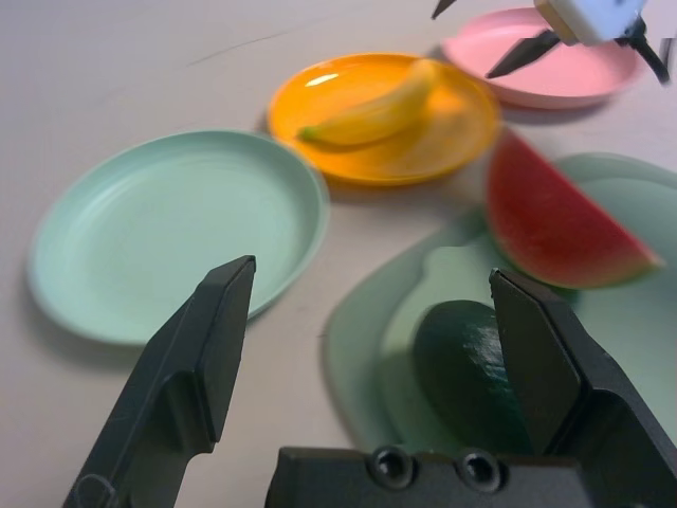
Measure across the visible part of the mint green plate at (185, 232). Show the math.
Real size ≈ 21.3 cm
Edges: (29, 274), (326, 195)
Size in the image = √((326 − 29)² + (274 − 195)²) = 307 px
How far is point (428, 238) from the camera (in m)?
0.310
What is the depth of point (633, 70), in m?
0.401
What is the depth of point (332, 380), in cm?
24.8
